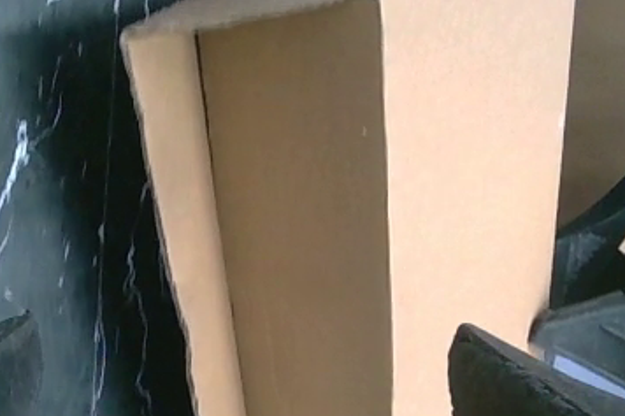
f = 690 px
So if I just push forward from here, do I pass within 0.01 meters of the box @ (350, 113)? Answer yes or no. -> no
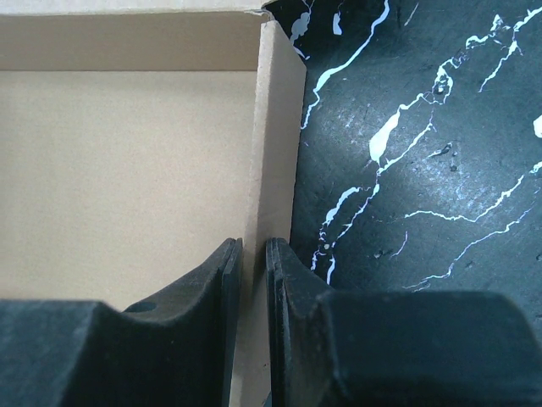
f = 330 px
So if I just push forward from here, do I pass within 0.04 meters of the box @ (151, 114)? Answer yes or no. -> no
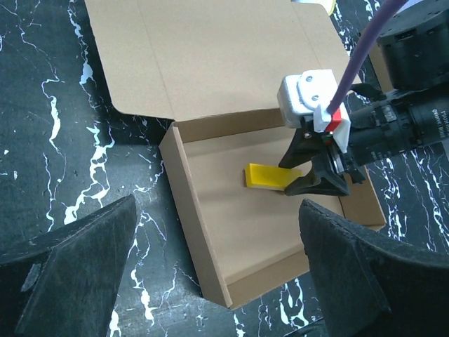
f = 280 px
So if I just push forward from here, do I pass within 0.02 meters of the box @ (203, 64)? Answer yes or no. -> no
